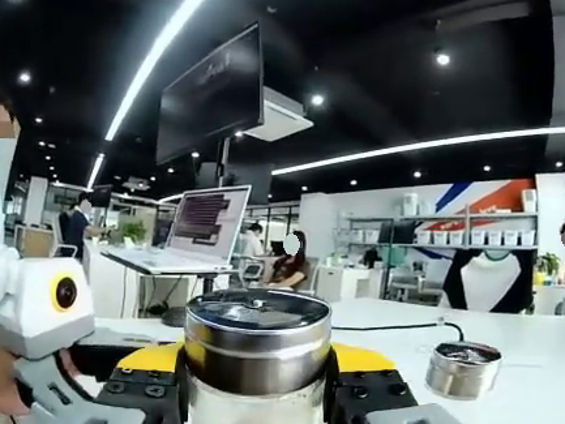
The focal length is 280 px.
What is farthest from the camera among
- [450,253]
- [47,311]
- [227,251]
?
[450,253]

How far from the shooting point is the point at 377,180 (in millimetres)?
5538

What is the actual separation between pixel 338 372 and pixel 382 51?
120.75 inches

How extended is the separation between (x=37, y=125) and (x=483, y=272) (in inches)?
257.12

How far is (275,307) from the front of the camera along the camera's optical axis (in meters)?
0.099

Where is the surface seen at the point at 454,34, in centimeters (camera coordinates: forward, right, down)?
(182.8, 168.5, -168.9)

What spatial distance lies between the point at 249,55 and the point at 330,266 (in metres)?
3.295

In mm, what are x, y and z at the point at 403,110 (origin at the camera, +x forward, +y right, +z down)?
(3351, 1687, -1397)

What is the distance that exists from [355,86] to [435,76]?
101.3cm

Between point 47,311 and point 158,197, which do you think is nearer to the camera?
point 47,311

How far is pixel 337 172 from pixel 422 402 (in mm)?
5478

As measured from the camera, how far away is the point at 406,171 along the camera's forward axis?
5259mm

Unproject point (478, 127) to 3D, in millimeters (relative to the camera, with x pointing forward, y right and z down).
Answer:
(3235, 2972, -1287)

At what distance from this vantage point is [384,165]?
5.204 meters

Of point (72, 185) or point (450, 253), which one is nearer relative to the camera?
point (450, 253)

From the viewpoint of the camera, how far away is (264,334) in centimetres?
7.6

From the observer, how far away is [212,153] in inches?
183.26

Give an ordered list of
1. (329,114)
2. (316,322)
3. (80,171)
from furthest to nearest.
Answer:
(80,171), (329,114), (316,322)

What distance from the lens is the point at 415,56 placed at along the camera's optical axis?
232.7 cm

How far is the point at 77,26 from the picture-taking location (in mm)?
1832

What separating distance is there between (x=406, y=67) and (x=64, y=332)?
3.307 meters

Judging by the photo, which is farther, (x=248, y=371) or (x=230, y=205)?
(x=230, y=205)

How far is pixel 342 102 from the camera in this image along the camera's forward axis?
3428 mm
